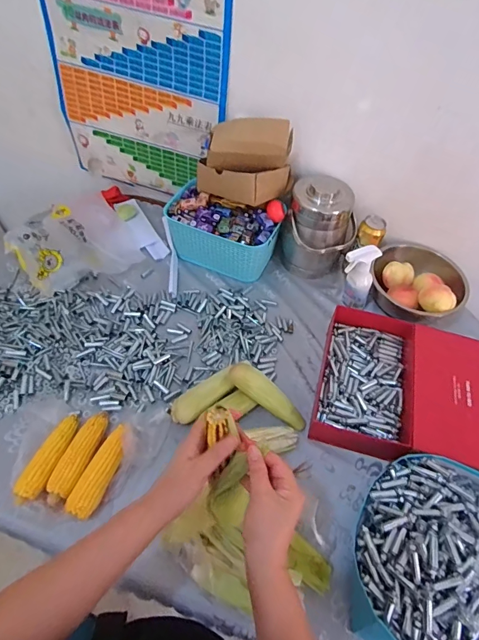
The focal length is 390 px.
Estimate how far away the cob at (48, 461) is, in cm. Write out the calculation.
Endpoints: (74, 413), (20, 501)
Physical size ≈ 18.5 cm
Apparent size = √((74 − 20)² + (501 − 413)²) = 103 px
Depth = focal length × physical size ÷ apparent size = 390 × 18.5 ÷ 103 = 70.0 cm
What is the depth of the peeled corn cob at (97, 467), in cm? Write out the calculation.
Endpoints: (125, 428), (73, 516)
Physical size ≈ 17.9 cm
Apparent size = √((125 − 73)² + (516 − 428)²) = 102 px
Depth = focal length × physical size ÷ apparent size = 390 × 17.9 ÷ 102 = 68.4 cm
